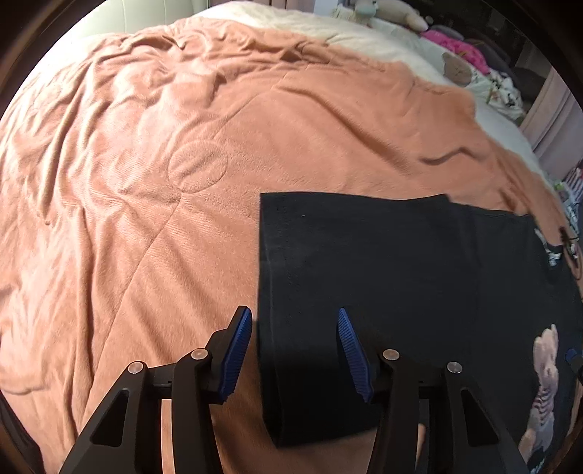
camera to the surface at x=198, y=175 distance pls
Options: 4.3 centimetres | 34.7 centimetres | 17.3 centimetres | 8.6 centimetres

17.3 centimetres

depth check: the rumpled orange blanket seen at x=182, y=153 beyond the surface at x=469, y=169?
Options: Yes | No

No

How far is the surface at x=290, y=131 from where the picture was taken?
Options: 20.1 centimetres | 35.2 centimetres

20.1 centimetres

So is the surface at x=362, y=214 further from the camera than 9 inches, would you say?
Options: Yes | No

No

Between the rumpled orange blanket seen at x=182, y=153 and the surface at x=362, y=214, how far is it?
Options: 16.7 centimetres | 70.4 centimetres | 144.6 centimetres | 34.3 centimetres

16.7 centimetres

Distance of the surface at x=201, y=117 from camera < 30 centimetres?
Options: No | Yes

Yes

